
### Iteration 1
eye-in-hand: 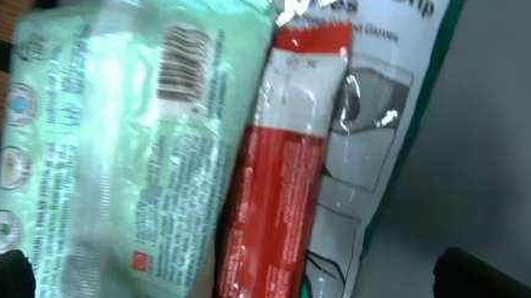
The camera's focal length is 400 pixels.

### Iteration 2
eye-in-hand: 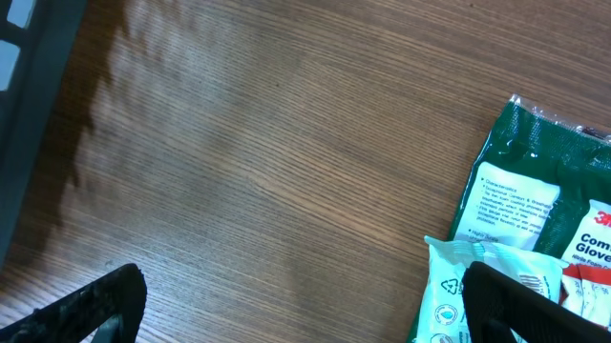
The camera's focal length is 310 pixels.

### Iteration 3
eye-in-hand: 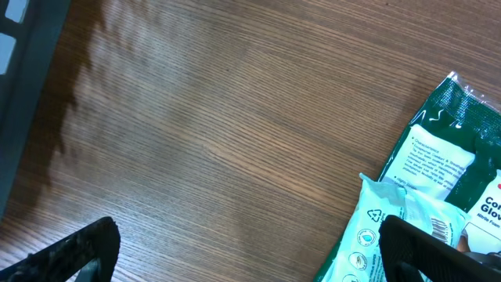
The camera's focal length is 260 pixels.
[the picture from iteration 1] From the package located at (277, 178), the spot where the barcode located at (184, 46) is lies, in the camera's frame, 2.6 centimetres to the left, 3.8 centimetres up and 0.2 centimetres back.
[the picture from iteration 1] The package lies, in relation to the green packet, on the right side of it in the image.
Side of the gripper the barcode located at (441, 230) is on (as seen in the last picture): right
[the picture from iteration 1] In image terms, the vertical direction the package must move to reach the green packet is up.
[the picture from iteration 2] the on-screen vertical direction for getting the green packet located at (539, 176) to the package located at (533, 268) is down
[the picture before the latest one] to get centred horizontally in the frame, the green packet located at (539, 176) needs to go left.
